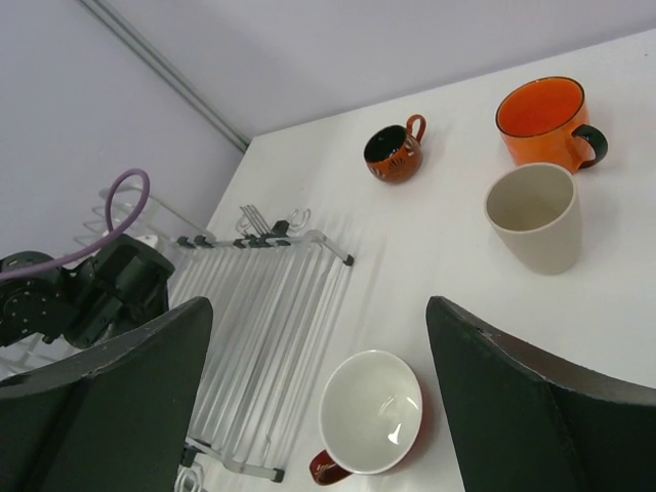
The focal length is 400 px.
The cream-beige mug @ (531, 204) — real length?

11.5 cm

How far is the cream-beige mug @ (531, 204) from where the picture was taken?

40.7 cm

